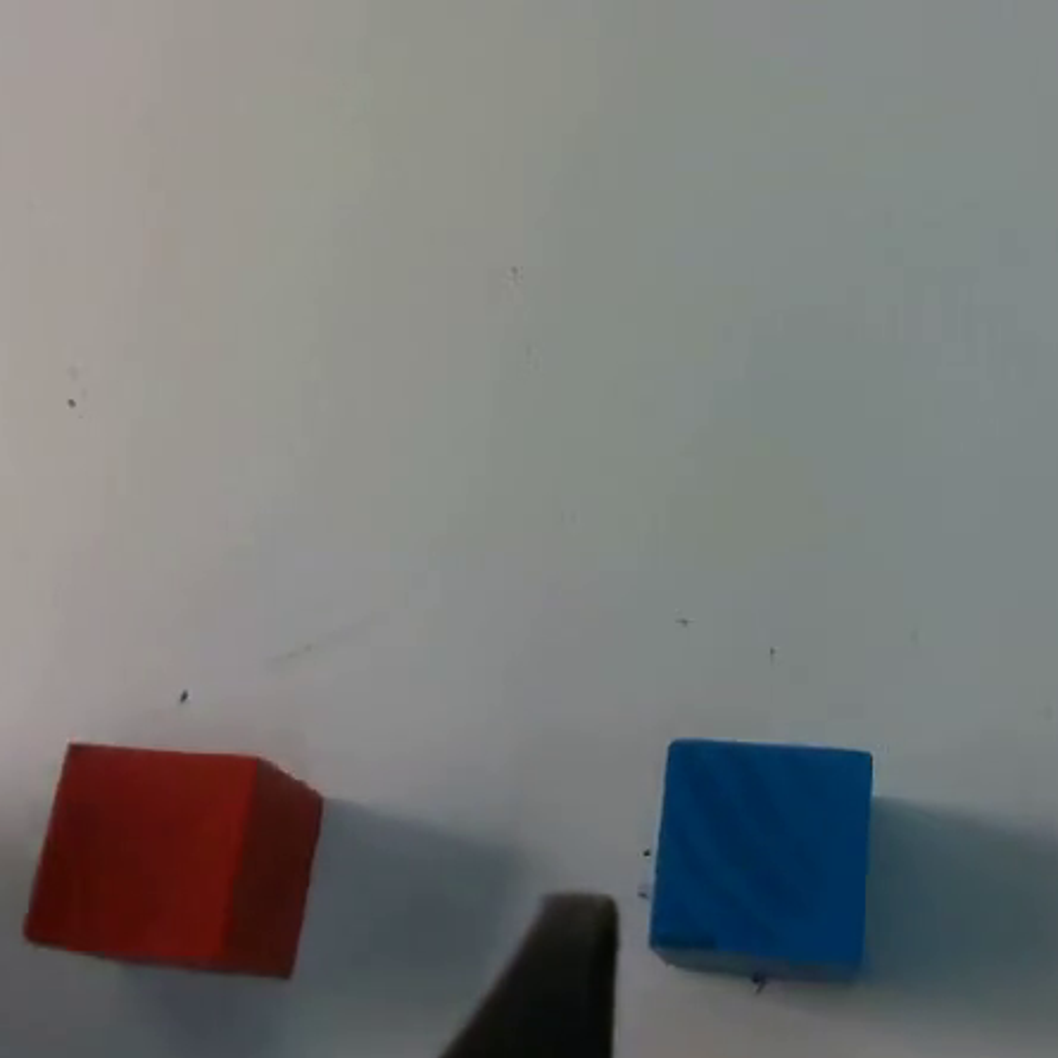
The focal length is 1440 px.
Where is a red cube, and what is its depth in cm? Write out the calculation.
Pixel: (172, 859)
Edges: (45, 833), (309, 881)
Apparent span = √((309 - 45)² + (881 - 833)²) = 268 px
True span ≈ 6.7 cm
Distance from the camera = focal length × true span / apparent span = 1440 × 6.7 / 268 = 36.0 cm
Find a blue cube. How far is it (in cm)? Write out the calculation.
Pixel: (766, 859)
Edges: (654, 856), (868, 869)
Apparent span = √((868 - 654)² + (869 - 856)²) = 214 px
True span ≈ 4.9 cm
Distance from the camera = focal length × true span / apparent span = 1440 × 4.9 / 214 = 33.0 cm
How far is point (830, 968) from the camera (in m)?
0.337
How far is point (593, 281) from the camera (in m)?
0.452
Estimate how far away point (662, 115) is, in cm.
47.1
